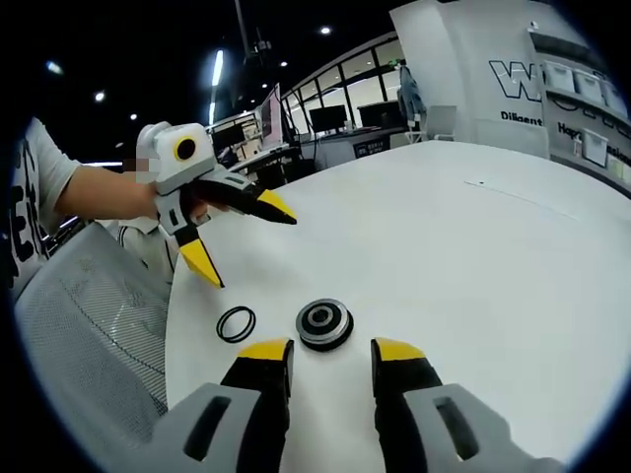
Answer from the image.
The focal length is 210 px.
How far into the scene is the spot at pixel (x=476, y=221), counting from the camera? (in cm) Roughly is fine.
Roughly 23 cm
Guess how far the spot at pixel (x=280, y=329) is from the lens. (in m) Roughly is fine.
Roughly 0.17 m
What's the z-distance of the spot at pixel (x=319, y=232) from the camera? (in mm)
Roughly 312 mm
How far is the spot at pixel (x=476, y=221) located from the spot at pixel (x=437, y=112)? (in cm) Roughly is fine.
Roughly 225 cm
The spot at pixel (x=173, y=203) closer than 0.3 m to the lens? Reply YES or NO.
YES
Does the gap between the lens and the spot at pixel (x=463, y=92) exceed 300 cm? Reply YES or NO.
NO
